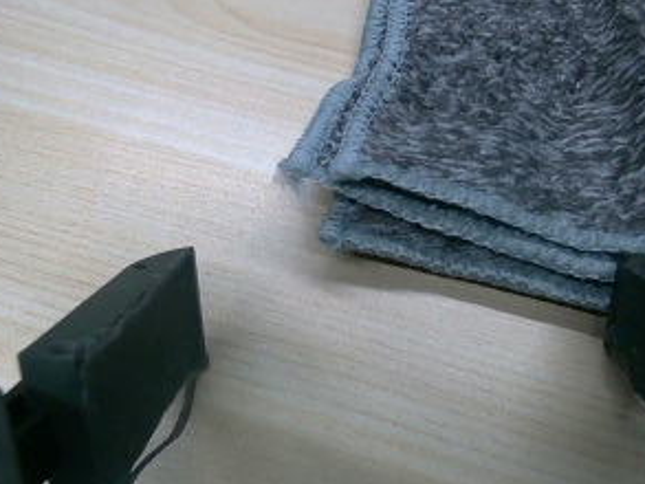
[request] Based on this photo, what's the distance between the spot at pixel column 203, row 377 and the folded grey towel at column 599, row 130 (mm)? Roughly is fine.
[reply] 102
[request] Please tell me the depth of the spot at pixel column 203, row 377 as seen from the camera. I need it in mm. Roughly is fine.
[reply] 99
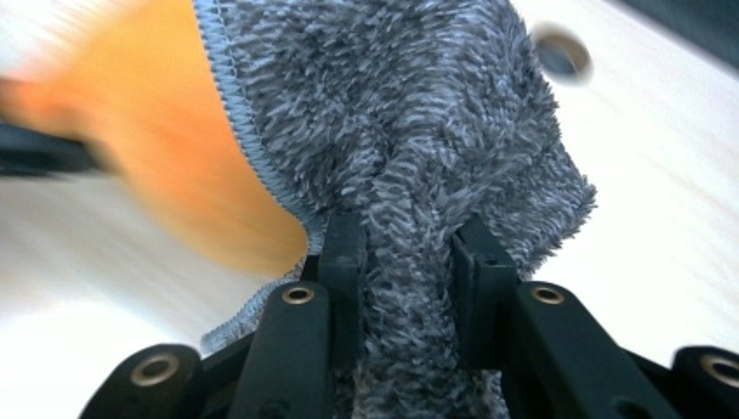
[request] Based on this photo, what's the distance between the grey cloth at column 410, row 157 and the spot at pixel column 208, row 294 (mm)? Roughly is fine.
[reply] 157
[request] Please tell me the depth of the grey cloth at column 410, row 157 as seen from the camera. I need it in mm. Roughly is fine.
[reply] 83
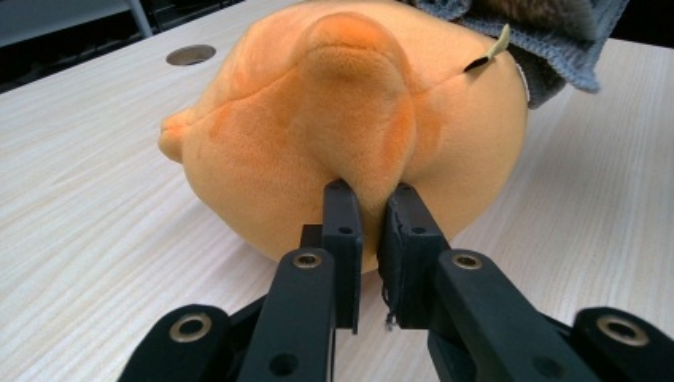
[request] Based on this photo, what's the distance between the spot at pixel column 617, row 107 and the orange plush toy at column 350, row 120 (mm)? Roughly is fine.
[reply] 267
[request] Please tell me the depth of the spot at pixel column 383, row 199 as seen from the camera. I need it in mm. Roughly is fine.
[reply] 95
